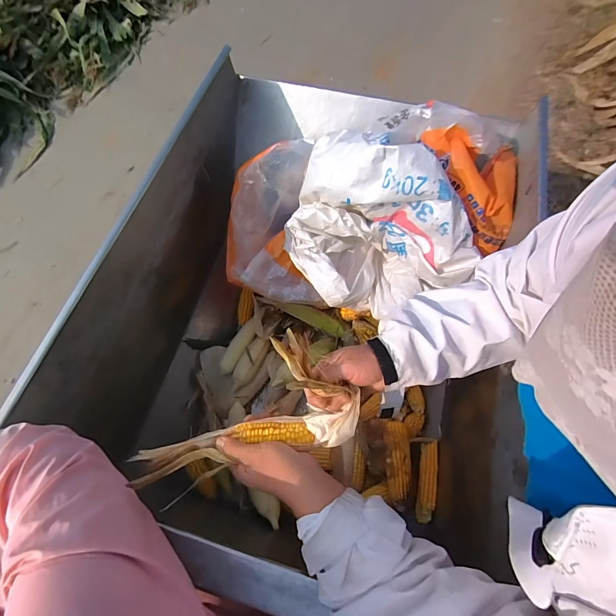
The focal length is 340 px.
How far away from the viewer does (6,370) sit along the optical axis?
5.184 ft

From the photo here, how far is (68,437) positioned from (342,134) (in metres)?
0.687

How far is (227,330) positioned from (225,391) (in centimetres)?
19.2

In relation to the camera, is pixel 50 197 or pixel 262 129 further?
pixel 50 197

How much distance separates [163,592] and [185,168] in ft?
2.333

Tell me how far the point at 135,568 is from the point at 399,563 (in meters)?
0.245

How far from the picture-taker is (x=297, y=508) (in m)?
0.378

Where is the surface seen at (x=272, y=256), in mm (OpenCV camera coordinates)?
(-93, -134, 896)

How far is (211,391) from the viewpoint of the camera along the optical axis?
0.933m

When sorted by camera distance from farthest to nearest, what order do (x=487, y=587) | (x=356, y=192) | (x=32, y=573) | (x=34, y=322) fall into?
(x=34, y=322) > (x=356, y=192) > (x=487, y=587) > (x=32, y=573)

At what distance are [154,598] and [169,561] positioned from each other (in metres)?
0.040

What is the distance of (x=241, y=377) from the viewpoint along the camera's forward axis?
90.8 cm

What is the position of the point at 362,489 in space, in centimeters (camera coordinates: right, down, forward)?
(12.9, 42.8, 80.4)

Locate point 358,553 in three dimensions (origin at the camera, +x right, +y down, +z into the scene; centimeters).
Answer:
(5.0, 24.5, 34.1)

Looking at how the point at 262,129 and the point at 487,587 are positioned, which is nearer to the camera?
the point at 487,587

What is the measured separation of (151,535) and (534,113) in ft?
3.501

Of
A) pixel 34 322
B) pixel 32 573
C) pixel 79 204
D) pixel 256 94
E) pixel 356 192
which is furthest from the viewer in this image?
pixel 79 204

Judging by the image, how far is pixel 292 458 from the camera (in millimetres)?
401

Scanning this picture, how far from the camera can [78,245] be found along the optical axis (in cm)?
183.3

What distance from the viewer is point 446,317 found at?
0.436 meters

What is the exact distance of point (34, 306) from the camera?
170.7 cm

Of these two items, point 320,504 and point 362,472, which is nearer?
point 320,504

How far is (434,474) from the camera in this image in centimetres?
77.9
